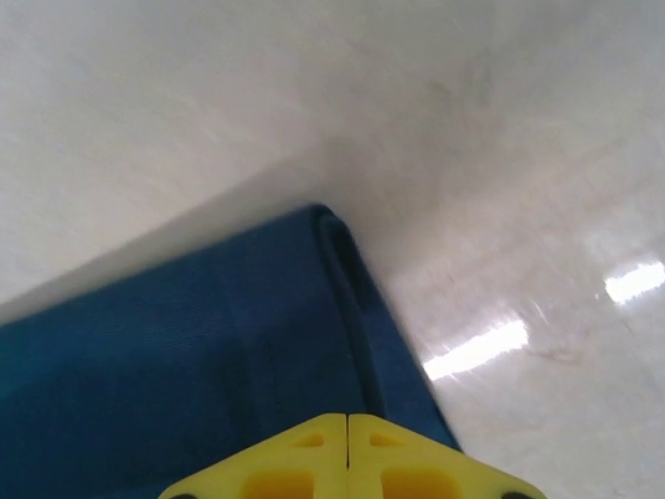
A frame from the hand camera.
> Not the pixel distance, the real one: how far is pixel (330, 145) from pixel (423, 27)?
3 cm
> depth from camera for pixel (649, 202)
11 cm
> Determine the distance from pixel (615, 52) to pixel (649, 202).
4 cm
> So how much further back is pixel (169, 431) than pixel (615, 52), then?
5 cm
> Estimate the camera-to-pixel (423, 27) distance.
11 cm
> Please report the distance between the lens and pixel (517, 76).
11 cm
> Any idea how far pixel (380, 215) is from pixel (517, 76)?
4 cm
